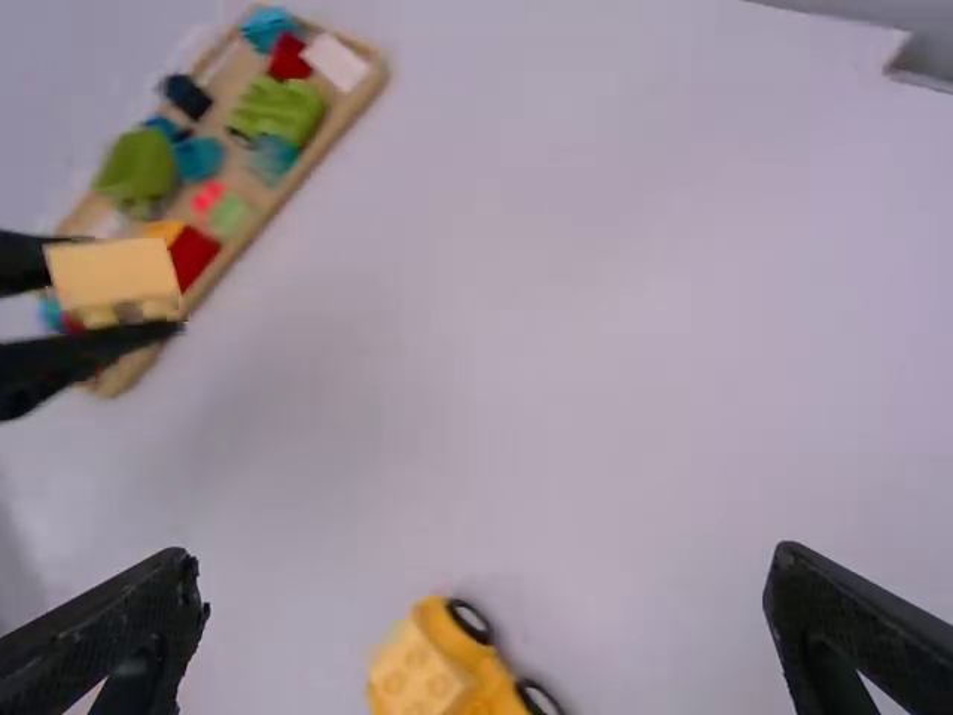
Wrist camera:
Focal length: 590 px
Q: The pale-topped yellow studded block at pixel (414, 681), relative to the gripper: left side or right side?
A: Going by the photo, left.
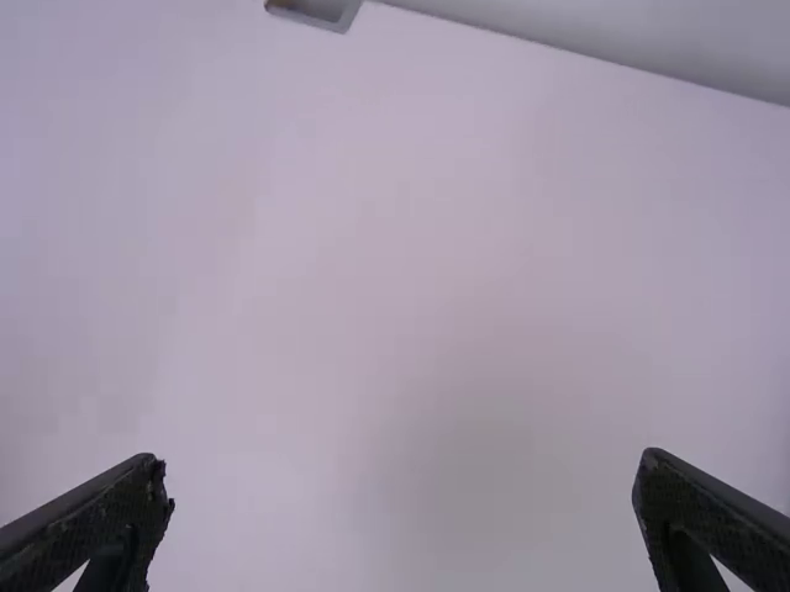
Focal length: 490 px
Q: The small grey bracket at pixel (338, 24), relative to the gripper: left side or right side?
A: Going by the photo, left.
